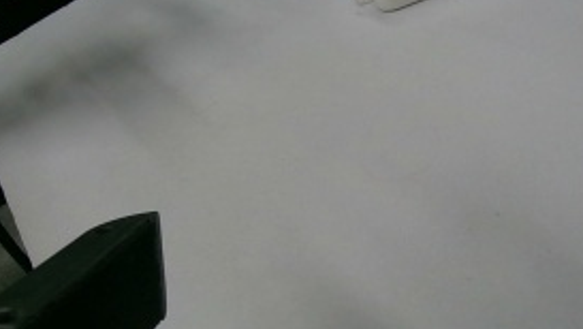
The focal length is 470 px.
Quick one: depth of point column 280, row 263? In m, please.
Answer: Around 0.196 meters.
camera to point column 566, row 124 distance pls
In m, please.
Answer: 0.185 meters or so.
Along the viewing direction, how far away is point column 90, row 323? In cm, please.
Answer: The depth is 7.1 centimeters.
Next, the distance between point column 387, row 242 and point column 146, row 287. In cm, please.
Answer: That's roughly 11.5 centimeters.
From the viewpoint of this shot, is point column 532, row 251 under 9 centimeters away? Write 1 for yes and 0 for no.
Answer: 0
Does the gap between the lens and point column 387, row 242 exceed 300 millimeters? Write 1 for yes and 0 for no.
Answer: 0
